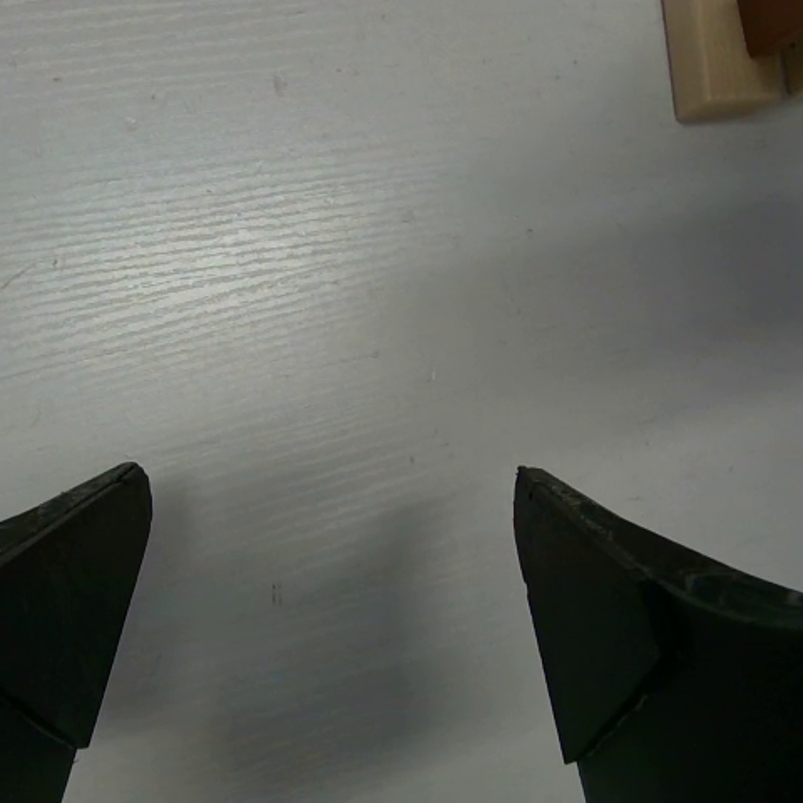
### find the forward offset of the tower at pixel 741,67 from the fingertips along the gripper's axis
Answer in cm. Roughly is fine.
14 centimeters

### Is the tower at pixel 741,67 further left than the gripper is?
no

